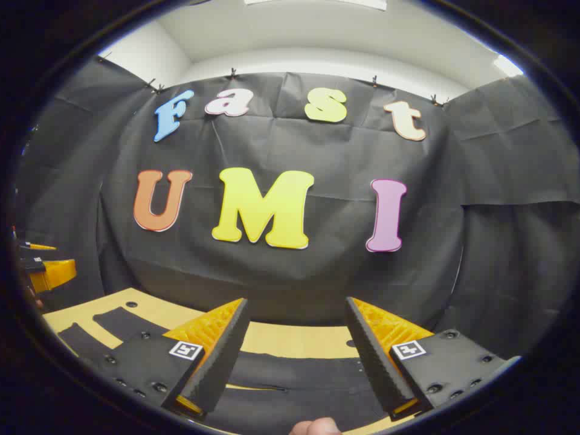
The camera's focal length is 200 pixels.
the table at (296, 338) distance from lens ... 522mm
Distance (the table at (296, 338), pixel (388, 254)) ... 494mm
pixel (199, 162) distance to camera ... 692mm
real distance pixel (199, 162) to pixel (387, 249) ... 839mm
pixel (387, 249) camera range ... 682mm
